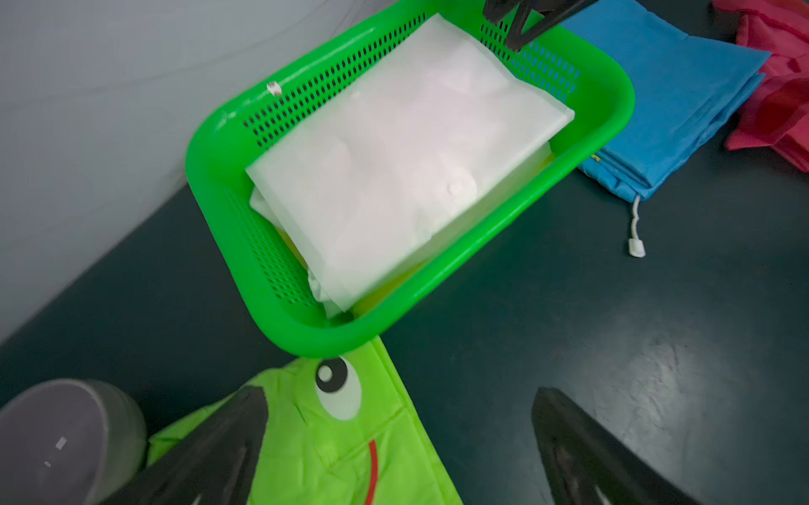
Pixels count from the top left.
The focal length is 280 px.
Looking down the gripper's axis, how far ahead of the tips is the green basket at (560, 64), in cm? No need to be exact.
Looks like 26 cm.
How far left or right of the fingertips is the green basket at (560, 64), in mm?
158 mm right, roughly.
